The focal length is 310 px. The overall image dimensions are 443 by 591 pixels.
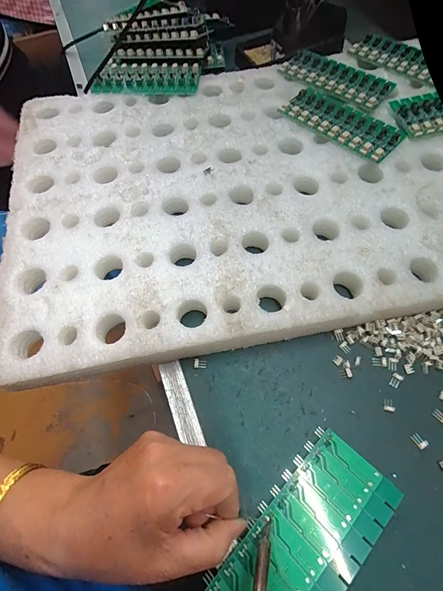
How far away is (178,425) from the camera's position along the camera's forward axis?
0.841 feet

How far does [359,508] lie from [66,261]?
0.311 meters

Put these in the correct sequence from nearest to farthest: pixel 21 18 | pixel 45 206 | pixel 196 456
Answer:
pixel 196 456
pixel 45 206
pixel 21 18

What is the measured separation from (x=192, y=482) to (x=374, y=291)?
0.207 meters

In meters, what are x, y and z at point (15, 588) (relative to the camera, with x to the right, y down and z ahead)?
(-0.129, 0.184, 0.194)

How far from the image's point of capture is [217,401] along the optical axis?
265 mm

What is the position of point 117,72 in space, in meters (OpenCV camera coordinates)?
(-0.141, -0.303, 0.419)

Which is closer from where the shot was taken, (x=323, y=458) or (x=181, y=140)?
(x=323, y=458)

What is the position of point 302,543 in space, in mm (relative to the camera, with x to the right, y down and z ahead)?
(56, 170, 212)

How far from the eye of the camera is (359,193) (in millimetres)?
317

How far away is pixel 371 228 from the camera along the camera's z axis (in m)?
0.297

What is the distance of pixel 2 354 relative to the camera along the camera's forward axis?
25.3cm

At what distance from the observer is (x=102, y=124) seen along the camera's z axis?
382 millimetres

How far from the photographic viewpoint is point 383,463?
24.0cm

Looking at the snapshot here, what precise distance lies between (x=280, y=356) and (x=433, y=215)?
8.04 inches

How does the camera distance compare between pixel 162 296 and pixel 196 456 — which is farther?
pixel 162 296

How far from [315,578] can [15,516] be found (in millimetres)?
197

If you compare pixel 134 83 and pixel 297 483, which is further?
pixel 134 83

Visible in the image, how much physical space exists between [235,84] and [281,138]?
11.7cm

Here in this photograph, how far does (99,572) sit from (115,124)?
1.390 feet

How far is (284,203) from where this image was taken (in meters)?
0.315

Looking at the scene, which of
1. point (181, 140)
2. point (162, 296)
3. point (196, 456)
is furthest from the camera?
point (181, 140)

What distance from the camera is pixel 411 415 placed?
0.831ft
